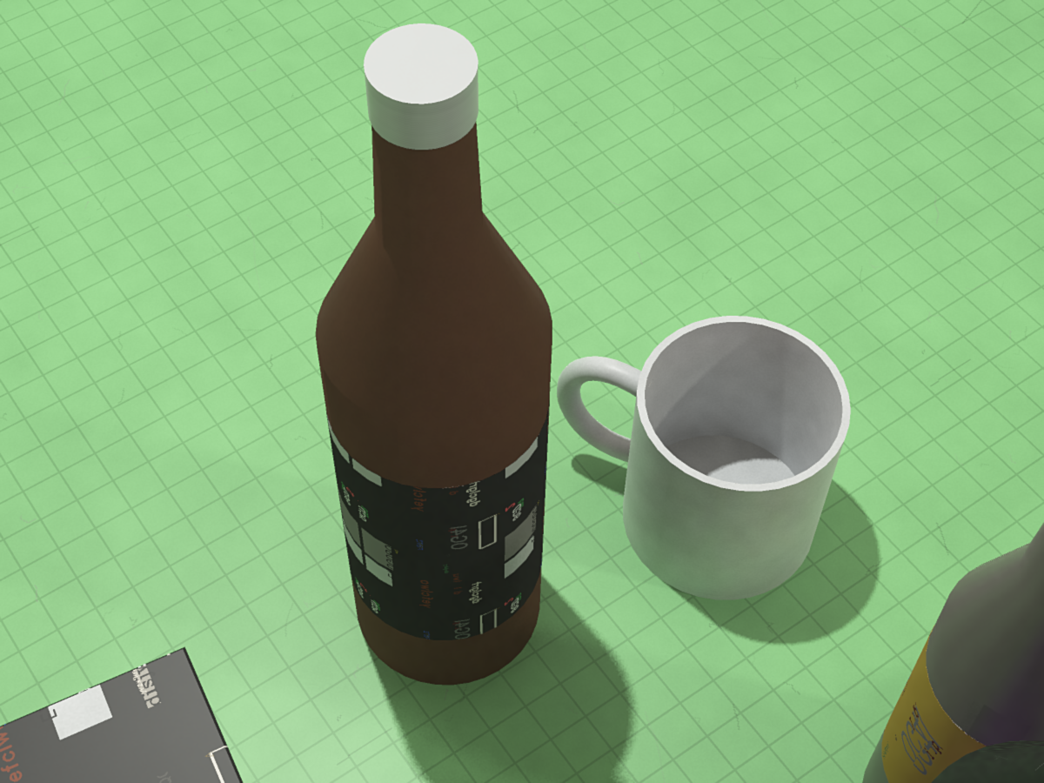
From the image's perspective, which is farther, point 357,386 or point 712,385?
point 712,385

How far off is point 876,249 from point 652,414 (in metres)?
0.18

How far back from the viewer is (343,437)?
1.749ft

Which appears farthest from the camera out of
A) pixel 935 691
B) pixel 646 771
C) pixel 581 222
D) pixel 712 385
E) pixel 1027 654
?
pixel 581 222

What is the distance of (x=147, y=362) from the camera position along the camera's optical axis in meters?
0.74

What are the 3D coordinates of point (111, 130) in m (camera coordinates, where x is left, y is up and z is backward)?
(0.207, 0.132, -0.826)

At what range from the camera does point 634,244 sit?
2.583ft

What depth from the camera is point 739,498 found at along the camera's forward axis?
612 millimetres

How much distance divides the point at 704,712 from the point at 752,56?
14.80 inches

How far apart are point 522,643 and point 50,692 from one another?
7.44 inches

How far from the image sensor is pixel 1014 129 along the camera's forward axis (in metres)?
0.83

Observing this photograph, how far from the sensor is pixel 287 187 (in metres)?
0.81

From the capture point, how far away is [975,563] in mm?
689

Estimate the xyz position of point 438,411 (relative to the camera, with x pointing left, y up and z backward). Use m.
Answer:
(0.025, -0.006, -0.499)

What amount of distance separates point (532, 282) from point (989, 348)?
0.32 meters

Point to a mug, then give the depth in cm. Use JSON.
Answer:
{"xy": [724, 430], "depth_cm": 71.6}

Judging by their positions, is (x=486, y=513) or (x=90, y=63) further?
(x=90, y=63)

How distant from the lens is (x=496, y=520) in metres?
0.56
